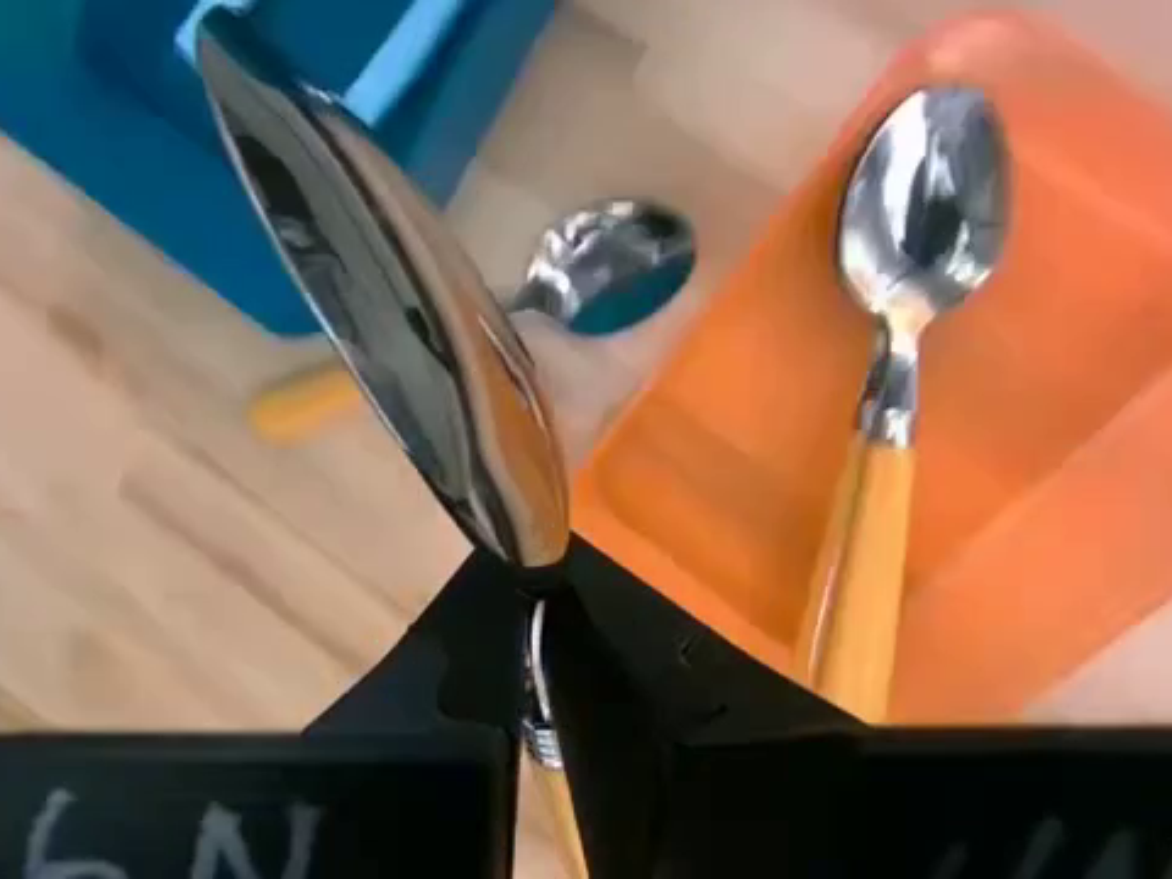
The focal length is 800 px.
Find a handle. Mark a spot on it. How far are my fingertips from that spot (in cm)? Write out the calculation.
Where the fingertips would meet: at (549, 566), depth ≈ 10.9 cm
Handle: at (858, 636), depth ≈ 22.9 cm
Forward = object depth − fingertip depth = 22.9 − 10.9 = 12.0 cm
Right of the fingertips ≈ 10.1 cm
Down from the fingertips ≈ 4.1 cm
Total distance = √(forward² + right² + down²) = √(12.0² + 10.1² + 4.1²) = 16.2 cm
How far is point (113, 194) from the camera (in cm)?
25.2
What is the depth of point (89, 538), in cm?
38.8
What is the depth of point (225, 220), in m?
0.27
